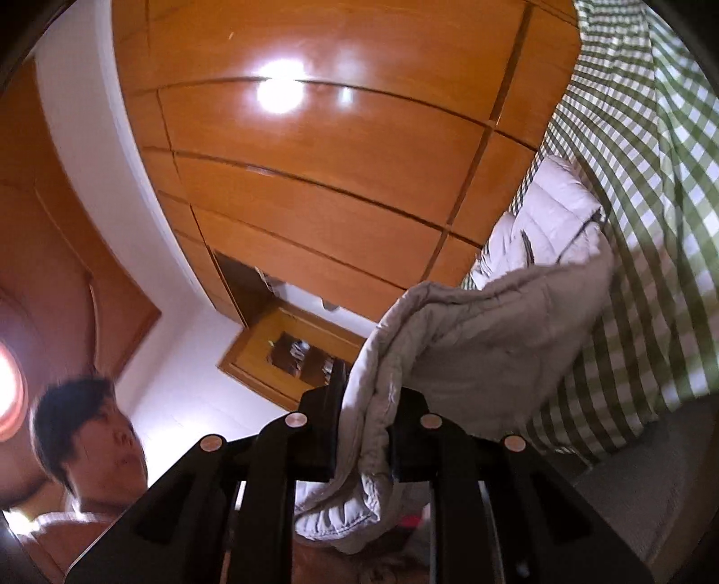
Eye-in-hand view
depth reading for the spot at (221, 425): 7.6 feet.
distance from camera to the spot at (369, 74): 1.8 feet.
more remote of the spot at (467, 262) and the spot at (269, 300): The spot at (269, 300).
